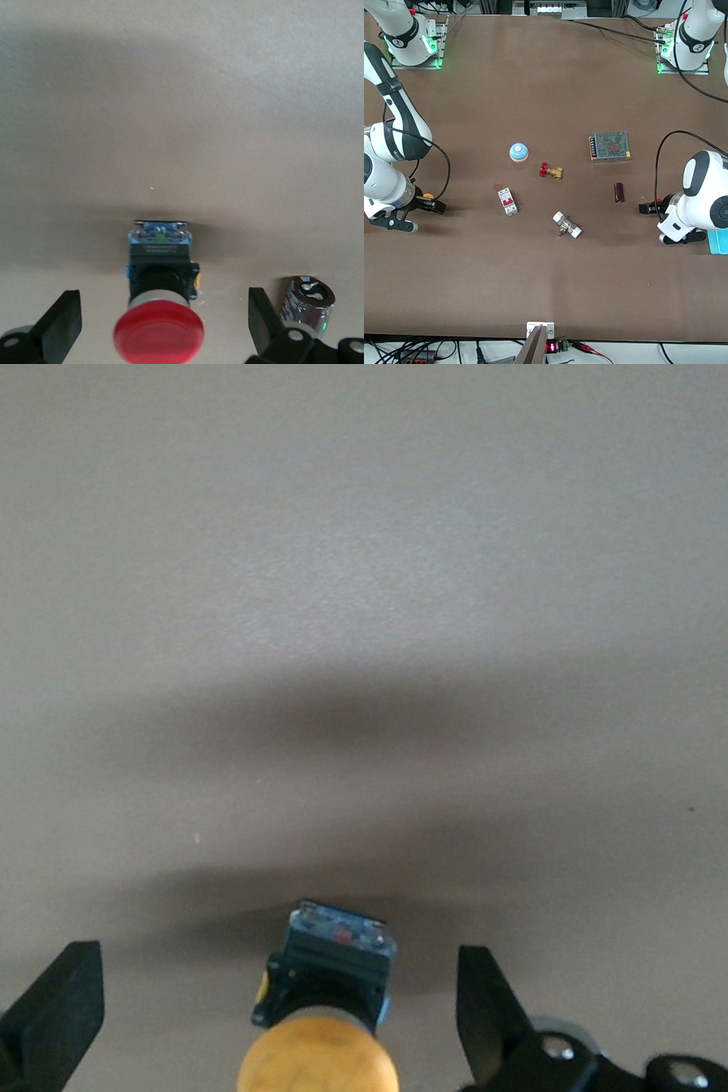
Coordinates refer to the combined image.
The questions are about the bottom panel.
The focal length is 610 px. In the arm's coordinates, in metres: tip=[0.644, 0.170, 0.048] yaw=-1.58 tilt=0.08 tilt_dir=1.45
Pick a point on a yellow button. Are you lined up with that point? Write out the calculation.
Yellow button: pixel (322, 1029)
Where the gripper would land: (297, 921)
Error right in the picture ≈ 0.012 m
Error up in the picture ≈ -0.006 m
Picture right, in the arm's axes = (cos(yaw), sin(yaw)) = (cos(-1.58), sin(-1.58)) = (-0.009, -1.000)
Picture up, in the arm's axes = (-sin(yaw), cos(yaw)) = (1.000, -0.009)
Move = error right × picture right + error up × picture up = 0.012 × (-0.009, -1.000) + (-0.006) × (1.000, -0.009) = (-0.006, -0.012) m
Target = tip + move = (0.644, 0.170) + (-0.006, -0.012) = (0.638, 0.158) m
Distance to move = √((-0.006)² + (-0.012)²) = 0.013 m
Lined up (within 0.02 m)? 0.013 < 0.02, so yes
